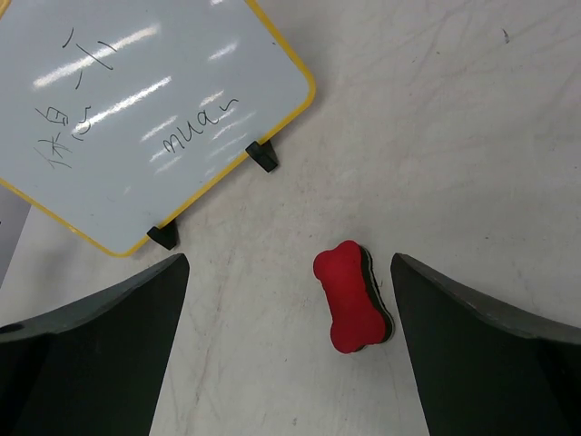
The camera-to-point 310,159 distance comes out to 31.2 centimetres.
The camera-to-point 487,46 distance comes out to 24.8 centimetres.
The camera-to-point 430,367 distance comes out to 11.1 centimetres.
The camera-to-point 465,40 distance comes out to 26.0 centimetres.
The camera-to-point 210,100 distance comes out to 30.4 centimetres.
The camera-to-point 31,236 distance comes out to 65.9 centimetres.
